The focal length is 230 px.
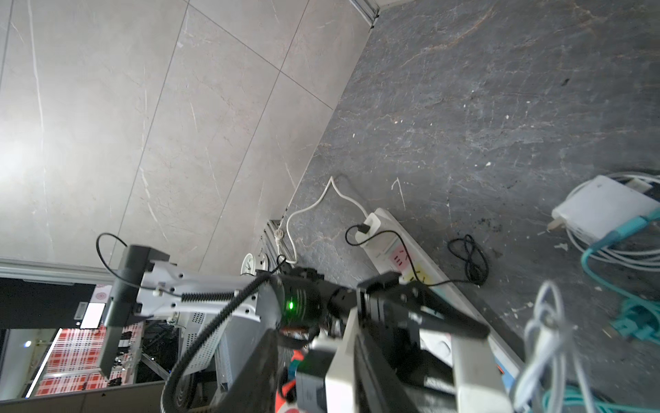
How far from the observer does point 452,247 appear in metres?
0.357

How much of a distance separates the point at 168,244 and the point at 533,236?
0.899 m

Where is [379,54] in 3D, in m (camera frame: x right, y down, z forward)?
(0.171, -0.381, 0.618)

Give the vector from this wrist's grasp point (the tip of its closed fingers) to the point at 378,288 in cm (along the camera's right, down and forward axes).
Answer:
(6.3, 2.5, 13.3)

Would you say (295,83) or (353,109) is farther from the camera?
(295,83)

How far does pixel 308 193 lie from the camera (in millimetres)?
719

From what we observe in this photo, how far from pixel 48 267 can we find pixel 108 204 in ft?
0.754

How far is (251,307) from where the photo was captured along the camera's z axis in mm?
322

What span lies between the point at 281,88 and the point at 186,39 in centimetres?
25.9

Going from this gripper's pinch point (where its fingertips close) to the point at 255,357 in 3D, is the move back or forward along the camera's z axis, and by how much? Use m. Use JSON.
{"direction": "back", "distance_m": 0.020}

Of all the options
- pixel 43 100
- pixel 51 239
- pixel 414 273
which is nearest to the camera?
pixel 414 273

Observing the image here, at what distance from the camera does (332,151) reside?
0.673m

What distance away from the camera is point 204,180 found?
28.67 inches

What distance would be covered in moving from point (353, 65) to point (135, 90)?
0.631 metres

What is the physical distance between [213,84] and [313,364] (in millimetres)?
685

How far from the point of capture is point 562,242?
0.877ft

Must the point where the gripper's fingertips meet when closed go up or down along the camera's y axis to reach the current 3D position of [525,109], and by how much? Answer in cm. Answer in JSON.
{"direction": "up", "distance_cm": 17.9}

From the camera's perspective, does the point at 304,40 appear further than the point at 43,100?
Yes

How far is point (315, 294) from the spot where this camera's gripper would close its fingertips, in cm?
18.0

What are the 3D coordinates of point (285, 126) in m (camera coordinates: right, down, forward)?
(-0.102, -0.248, 0.766)

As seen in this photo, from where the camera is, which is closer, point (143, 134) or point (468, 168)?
point (468, 168)

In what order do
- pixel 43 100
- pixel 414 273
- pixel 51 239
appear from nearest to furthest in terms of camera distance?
pixel 414 273 → pixel 43 100 → pixel 51 239

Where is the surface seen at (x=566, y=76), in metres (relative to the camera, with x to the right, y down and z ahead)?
(0.328, -0.159, 0.302)

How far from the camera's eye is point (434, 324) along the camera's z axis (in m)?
0.185

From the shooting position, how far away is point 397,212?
44.9cm

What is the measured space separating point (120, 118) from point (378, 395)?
76.5 centimetres

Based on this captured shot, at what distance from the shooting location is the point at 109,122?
1.875 ft
